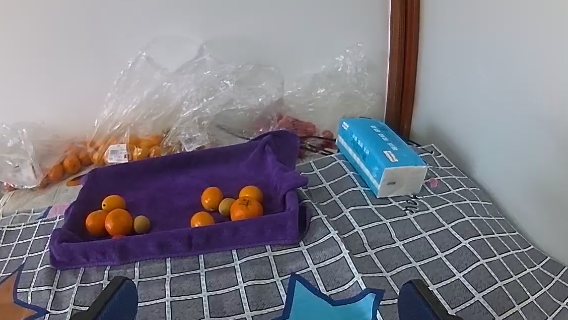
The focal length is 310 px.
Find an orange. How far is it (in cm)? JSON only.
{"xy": [243, 208], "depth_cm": 39.0}
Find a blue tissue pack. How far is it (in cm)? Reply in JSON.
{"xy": [383, 160], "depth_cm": 42.2}
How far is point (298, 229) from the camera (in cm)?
38.4
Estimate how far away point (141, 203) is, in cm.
46.5
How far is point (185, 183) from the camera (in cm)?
50.3
